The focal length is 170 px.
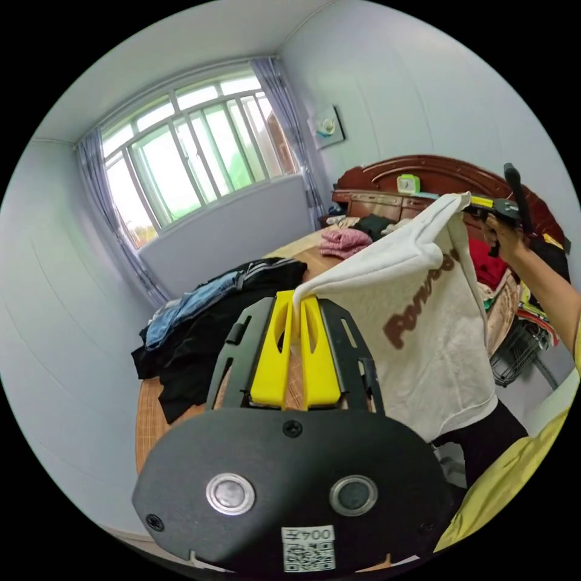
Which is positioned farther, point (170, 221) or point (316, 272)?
point (170, 221)

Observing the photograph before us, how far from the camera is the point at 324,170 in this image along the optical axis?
8.537ft

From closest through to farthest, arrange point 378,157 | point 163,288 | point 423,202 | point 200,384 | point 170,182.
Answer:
point 200,384 → point 423,202 → point 378,157 → point 170,182 → point 163,288

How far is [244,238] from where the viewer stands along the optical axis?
2.807 m

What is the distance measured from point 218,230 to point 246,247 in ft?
1.901

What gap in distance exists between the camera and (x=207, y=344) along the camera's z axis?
897 millimetres

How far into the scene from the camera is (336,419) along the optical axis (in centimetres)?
4.9

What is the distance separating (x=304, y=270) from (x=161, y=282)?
259.6cm

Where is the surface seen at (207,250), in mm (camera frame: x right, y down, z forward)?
(-1455, -801, 2627)

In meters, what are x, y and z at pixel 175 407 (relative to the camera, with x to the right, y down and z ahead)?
(-0.721, 0.669, 0.757)

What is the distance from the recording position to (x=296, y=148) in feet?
7.686

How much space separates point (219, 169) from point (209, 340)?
281.4 centimetres

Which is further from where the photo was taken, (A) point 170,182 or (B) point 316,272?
(A) point 170,182

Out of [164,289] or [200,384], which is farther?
[164,289]

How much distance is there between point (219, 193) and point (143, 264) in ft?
5.763

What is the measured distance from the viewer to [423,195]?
1189 mm

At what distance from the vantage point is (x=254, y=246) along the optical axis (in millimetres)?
2936

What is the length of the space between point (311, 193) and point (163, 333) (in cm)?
309.4

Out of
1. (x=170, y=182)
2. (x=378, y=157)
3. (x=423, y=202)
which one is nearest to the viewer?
(x=423, y=202)

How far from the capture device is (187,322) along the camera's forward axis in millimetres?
1014

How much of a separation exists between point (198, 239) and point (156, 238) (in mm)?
747

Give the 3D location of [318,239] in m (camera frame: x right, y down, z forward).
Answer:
(0.307, -0.717, 2.029)

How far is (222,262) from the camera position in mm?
2832
